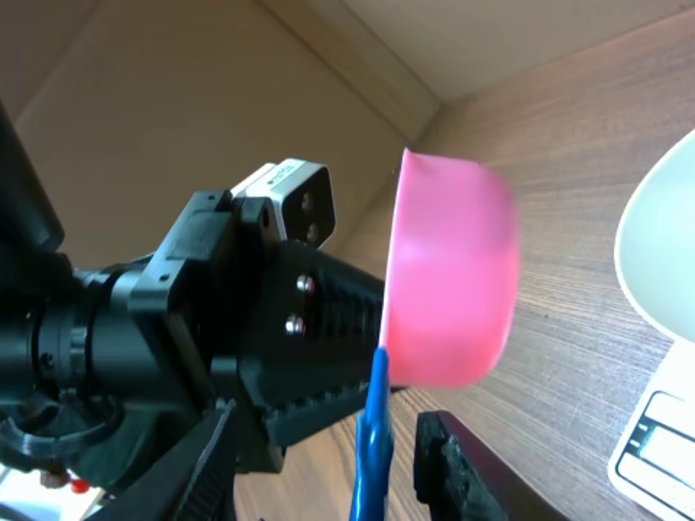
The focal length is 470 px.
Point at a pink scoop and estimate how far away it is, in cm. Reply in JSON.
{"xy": [452, 261], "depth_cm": 12.0}
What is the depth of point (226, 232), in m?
0.16
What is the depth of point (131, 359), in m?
0.16
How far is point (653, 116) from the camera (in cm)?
44.6
